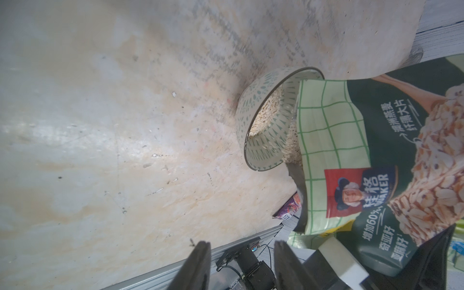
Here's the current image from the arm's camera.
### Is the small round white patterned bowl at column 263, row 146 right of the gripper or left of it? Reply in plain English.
Aligning the TCP with the small round white patterned bowl requires a shift to the right.

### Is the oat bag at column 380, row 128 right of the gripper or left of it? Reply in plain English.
Aligning the TCP with the oat bag requires a shift to the right.

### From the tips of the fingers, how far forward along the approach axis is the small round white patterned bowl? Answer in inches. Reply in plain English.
Looking down the gripper's axis, the fingertips are behind the small round white patterned bowl by 5.8 inches.

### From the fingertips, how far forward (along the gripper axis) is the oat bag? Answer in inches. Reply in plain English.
For the fingertips to be even with the oat bag, the arm must advance 2.2 inches.

